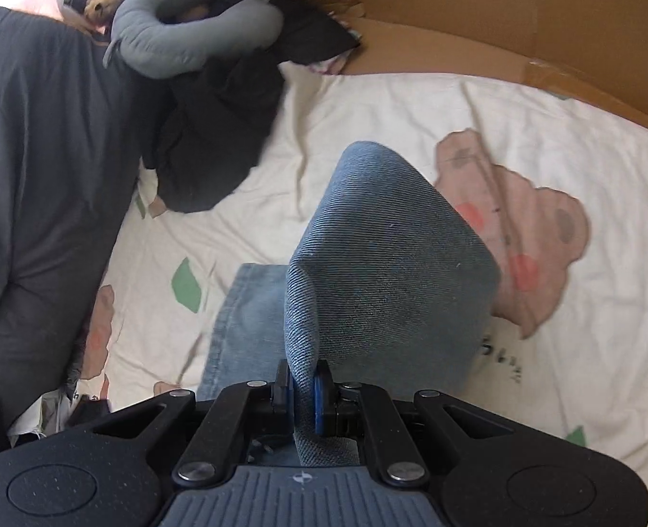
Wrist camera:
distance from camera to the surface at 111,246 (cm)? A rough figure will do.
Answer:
60 centimetres
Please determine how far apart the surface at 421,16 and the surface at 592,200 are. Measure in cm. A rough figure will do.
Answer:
38 centimetres
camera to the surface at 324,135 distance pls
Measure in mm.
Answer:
457 millimetres
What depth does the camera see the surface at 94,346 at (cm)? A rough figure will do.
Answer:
57 centimetres
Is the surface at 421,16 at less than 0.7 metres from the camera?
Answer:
yes
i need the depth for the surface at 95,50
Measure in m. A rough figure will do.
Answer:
0.43 metres
